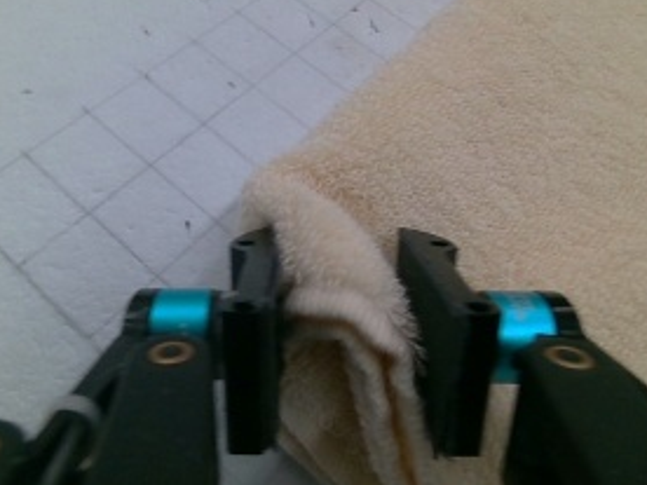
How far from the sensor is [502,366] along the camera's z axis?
7.9 cm

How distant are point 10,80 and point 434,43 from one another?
127 millimetres

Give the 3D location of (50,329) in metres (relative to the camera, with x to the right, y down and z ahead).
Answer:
(-0.059, 0.019, 0.105)

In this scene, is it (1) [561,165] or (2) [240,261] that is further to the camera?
(1) [561,165]

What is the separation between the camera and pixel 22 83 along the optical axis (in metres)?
0.132

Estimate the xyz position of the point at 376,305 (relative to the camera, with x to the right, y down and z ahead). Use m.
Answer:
(0.009, 0.011, 0.090)

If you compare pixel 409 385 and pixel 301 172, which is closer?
pixel 409 385

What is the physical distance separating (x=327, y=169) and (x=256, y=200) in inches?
0.83

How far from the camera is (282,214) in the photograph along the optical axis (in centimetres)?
10.0

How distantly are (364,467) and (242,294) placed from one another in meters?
0.038

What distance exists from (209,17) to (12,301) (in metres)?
0.102

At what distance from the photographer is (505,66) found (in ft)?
0.550

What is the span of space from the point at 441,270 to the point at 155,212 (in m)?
0.071

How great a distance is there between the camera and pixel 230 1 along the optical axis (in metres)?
0.162

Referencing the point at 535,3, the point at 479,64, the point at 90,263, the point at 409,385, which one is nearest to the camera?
the point at 409,385

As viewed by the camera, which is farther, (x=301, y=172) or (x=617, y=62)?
(x=617, y=62)

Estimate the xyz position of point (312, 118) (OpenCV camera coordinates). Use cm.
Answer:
(-0.3, -3.5, 14.6)

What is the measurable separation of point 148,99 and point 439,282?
0.097 metres

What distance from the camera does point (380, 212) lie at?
11.6 cm

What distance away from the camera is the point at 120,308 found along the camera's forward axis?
0.361 feet

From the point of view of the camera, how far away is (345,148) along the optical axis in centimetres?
12.6

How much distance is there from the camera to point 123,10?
151 mm

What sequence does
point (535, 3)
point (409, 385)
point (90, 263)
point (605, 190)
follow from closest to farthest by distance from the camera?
point (409, 385), point (90, 263), point (605, 190), point (535, 3)
